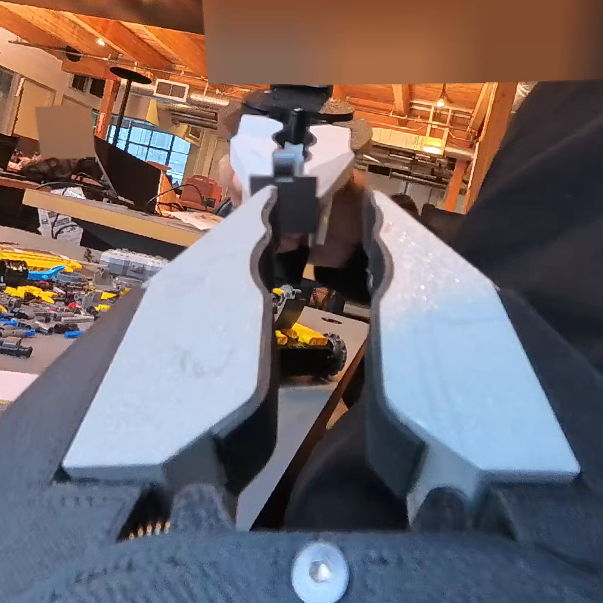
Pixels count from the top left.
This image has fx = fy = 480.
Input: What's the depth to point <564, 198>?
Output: 21.2 cm
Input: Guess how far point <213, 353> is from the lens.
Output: 8.3 cm
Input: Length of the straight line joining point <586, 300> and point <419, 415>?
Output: 13.1 cm
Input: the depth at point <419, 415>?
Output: 7.2 cm
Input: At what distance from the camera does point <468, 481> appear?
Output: 6.6 cm
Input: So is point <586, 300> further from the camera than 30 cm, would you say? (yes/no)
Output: no
